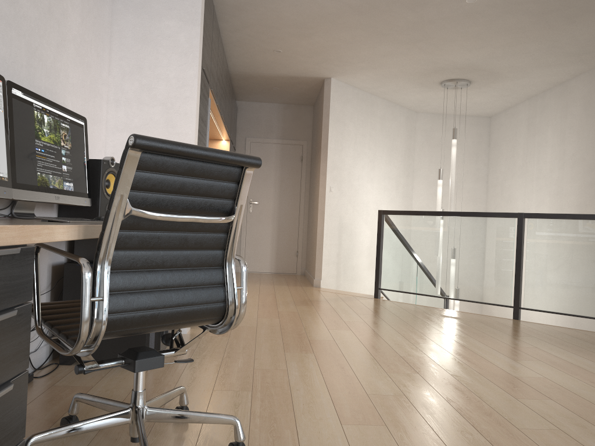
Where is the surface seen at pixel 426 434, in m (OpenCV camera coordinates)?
(0.50, 0.81, 1.98)

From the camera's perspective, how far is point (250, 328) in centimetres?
382

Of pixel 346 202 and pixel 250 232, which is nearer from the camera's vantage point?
pixel 346 202

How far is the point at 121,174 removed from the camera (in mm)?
1346

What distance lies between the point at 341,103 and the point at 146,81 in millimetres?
3703

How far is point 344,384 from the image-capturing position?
2556 mm

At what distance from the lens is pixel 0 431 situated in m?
1.04

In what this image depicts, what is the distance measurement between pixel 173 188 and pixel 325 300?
4128 millimetres

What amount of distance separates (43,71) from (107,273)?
1.59 m

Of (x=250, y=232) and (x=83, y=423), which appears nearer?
(x=83, y=423)

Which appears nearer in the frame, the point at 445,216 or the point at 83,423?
the point at 83,423

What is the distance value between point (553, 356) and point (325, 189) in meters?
3.72

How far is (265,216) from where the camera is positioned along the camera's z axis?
8148mm

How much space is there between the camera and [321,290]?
20.8ft

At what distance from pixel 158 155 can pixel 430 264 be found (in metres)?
4.43

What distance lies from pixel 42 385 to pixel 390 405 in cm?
156

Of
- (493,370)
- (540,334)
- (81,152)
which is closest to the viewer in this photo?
(81,152)

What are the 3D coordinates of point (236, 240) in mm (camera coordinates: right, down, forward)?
(-204, 57, 1714)

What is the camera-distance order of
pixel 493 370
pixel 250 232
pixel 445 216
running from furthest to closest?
pixel 250 232
pixel 445 216
pixel 493 370

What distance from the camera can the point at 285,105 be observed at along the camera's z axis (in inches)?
322

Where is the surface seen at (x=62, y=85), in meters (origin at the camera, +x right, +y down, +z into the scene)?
(-1.25, -0.73, 2.74)

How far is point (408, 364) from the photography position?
299cm

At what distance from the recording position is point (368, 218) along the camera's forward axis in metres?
7.36
